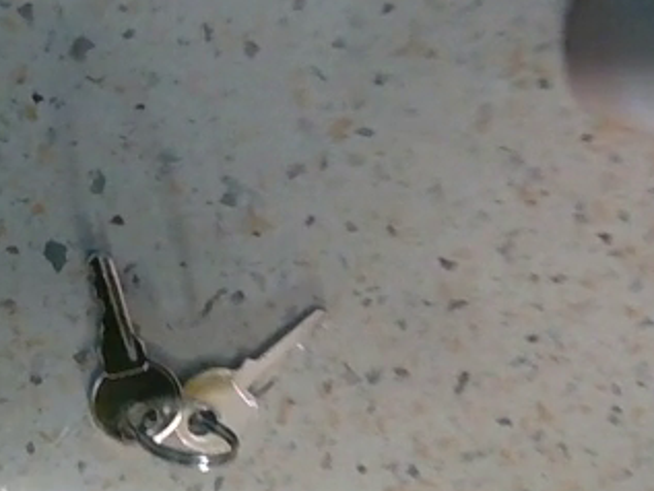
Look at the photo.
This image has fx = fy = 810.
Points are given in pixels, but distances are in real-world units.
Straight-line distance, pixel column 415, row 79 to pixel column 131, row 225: 5 cm.
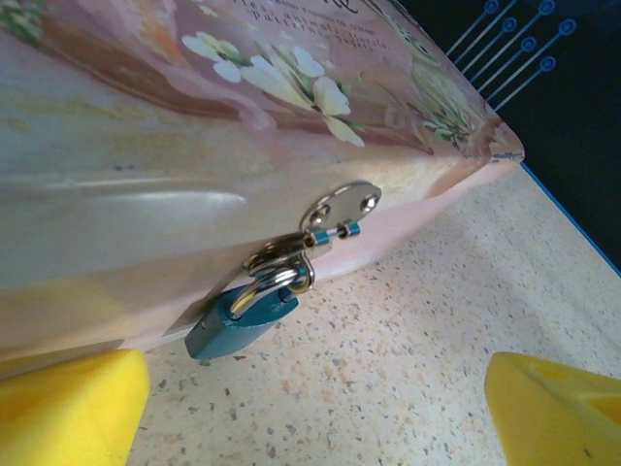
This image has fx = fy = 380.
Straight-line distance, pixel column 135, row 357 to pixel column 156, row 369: 3 cm.
